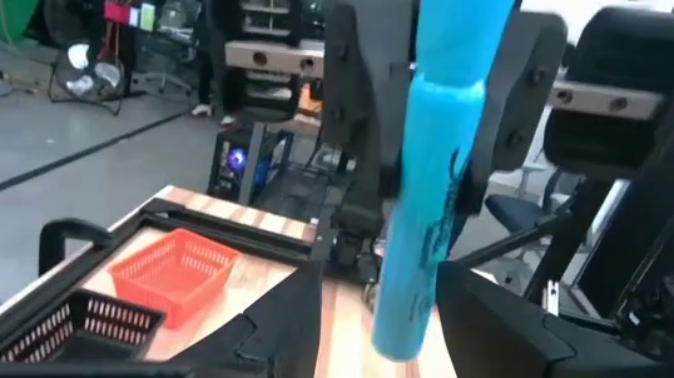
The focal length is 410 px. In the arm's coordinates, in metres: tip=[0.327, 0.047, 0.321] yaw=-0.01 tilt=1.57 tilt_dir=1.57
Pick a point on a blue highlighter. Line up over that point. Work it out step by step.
Blue highlighter: pixel (464, 9)
Spot straight below the gripper: (383, 282)
Gap right in the picture ~ -0.001 m
Gap up in the picture ~ -0.008 m (as if seen from straight overhead; perspective puts the point's pixel above the landing spot)
Picture right, in the arm's axes = (cos(yaw), sin(yaw)) = (cos(-0.01), sin(-0.01)) = (1.000, -0.010)
Picture up, in the arm's axes = (-sin(yaw), cos(yaw)) = (0.010, 1.000)
Move = gap right * picture right + gap up * picture up = -0.001 * (1.000, -0.010) + (-0.008) * (0.010, 1.000) = (-0.001, -0.008) m
Goal = tip + move = (0.327, 0.047) + (-0.001, -0.008) = (0.326, 0.039) m
Length of the move = sqrt((-0.001)**2 + (-0.008)**2) = 0.008 m
Already lined up (within 0.02 m)? 0.008 < 0.02, so yes
